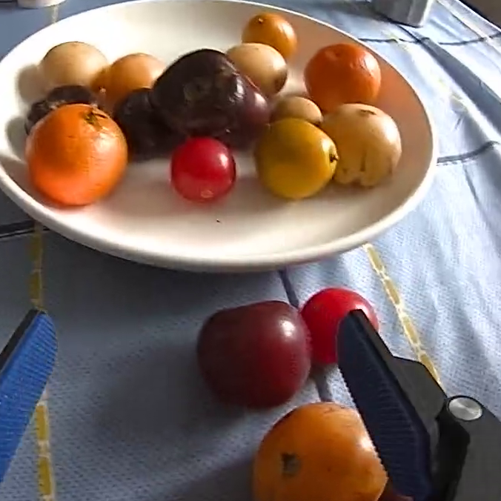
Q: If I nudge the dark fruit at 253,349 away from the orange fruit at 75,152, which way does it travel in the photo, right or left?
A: right
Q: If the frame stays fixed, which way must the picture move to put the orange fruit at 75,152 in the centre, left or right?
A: right
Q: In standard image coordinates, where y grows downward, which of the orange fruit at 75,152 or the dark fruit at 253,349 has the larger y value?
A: the dark fruit
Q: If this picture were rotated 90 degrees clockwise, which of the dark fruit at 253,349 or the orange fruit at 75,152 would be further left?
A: the dark fruit
